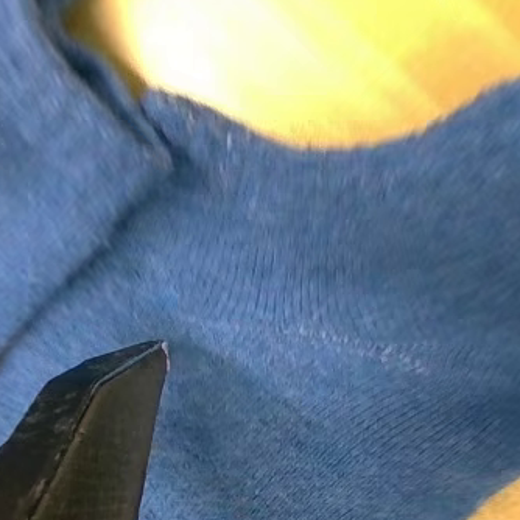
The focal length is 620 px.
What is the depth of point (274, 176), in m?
0.105
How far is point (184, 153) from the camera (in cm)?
10.3
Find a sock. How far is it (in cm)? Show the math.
Position in the image: (374, 313)
Opposite edges: (98, 257), (511, 478)
Apparent size = sqrt((511 - 98)^2 + (478 - 257)^2) = 468 px
Actual size ≈ 8.5 cm
Depth = focal length * actual size / apparent size = 620 * 8.5 / 468 = 11.3 cm
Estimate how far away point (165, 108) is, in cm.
10.2
